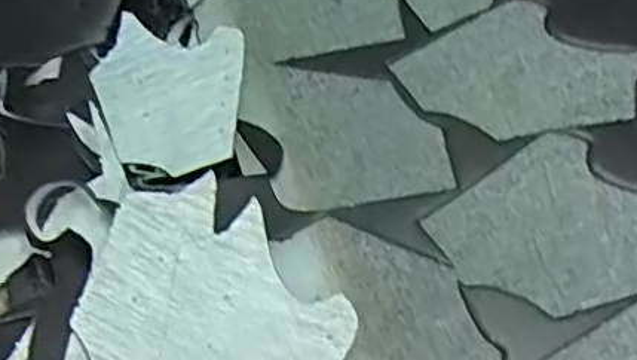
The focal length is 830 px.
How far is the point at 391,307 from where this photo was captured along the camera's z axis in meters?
0.414

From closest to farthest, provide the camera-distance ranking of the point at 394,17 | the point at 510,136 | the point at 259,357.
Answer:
the point at 259,357 < the point at 510,136 < the point at 394,17

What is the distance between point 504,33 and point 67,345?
0.309m

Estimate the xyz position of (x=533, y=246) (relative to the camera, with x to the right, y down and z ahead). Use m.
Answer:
(0.109, 0.034, 0.425)

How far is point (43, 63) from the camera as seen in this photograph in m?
0.526

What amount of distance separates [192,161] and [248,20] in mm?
108

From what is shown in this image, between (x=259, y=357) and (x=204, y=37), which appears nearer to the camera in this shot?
(x=259, y=357)

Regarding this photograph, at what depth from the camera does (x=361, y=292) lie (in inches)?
16.35

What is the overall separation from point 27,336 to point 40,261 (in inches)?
2.05

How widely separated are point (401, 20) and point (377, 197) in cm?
12.8

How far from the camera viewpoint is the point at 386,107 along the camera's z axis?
488mm

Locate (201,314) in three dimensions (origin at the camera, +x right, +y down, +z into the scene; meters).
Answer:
(-0.060, 0.069, 0.419)

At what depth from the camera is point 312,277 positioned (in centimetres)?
42.1

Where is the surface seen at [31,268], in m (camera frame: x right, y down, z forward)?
(-0.161, 0.050, 0.456)

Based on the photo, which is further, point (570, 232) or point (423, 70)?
point (423, 70)

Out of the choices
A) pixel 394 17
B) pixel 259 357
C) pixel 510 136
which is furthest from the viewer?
pixel 394 17

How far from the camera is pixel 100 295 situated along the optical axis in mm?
422

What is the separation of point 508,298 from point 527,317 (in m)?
0.013

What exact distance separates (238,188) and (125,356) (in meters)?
0.108

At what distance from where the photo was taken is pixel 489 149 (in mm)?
462

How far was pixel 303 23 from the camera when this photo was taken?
1.724ft

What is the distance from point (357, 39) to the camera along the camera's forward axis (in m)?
0.517

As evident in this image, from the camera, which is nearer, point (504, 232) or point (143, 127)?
point (504, 232)
